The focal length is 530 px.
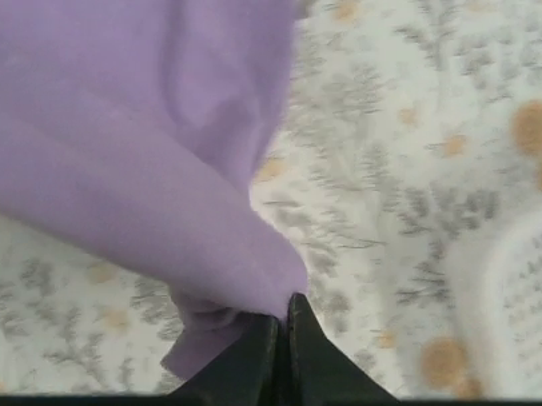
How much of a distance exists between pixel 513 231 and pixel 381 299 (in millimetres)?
115

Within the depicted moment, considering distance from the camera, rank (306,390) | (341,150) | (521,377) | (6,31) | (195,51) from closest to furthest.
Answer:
1. (306,390)
2. (6,31)
3. (195,51)
4. (341,150)
5. (521,377)

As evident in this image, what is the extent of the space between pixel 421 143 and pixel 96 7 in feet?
0.697

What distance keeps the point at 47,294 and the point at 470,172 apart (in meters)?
0.284

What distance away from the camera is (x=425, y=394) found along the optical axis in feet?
1.220

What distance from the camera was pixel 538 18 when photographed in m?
0.367

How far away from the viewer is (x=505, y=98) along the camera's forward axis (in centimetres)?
36.6

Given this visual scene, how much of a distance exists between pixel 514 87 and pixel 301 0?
0.165 m

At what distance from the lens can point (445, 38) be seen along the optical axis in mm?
349

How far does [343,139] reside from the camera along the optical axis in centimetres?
33.7

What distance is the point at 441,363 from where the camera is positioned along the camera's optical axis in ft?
1.225

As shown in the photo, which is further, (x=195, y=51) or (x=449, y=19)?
(x=449, y=19)

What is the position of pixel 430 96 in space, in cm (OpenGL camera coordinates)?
(10.6, 7.0, -35.1)

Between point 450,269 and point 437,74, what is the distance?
0.442ft

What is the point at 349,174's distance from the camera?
340 mm

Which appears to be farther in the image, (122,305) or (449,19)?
(449,19)

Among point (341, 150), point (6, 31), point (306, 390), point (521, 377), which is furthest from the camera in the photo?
point (521, 377)

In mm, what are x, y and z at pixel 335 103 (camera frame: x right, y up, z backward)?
(41, 62, -333)

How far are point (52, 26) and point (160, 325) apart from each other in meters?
0.174

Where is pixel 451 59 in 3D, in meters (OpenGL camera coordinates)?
(0.121, 0.096, -0.352)

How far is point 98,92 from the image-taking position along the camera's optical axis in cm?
27.8

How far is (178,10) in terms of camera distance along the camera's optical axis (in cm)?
29.4

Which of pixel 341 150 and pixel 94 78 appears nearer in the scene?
pixel 94 78
